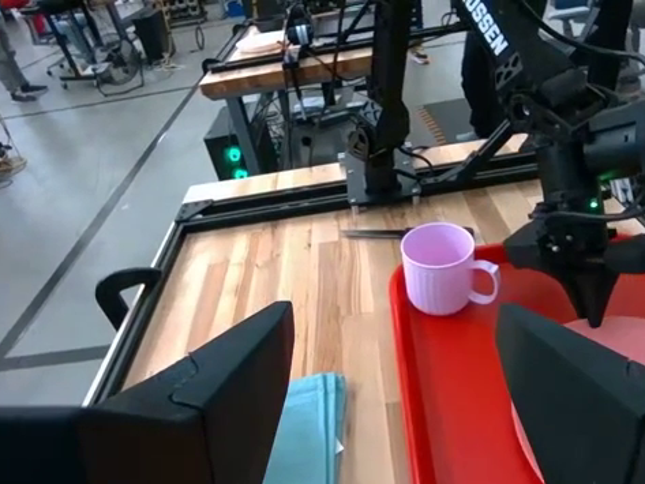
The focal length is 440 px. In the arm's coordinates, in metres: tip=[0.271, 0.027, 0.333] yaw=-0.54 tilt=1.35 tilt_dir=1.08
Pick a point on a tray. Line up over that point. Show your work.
Tray: pixel (462, 442)
Spot straight below the gripper: below the image
Error right in the image ≈ 0.029 m
Error up in the image ≈ 0.177 m
Image right, in the arm's axes = (cos(yaw), sin(yaw)) = (cos(-0.54), sin(-0.54)) = (0.858, -0.514)
Image up, in the arm's axes = (-sin(yaw), cos(yaw)) = (0.514, 0.858)
Move = error right × image right + error up × image up = 0.029 × (0.858, -0.514) + 0.177 × (0.514, 0.858) = (0.116, 0.137) m
Goal = tip + move = (0.271, 0.027) + (0.116, 0.137) = (0.387, 0.164) m
Length of the move = √(0.116² + 0.137²) = 0.180 m
Already lined up (within 0.02 m)? 0.180 ≥ 0.02, so no
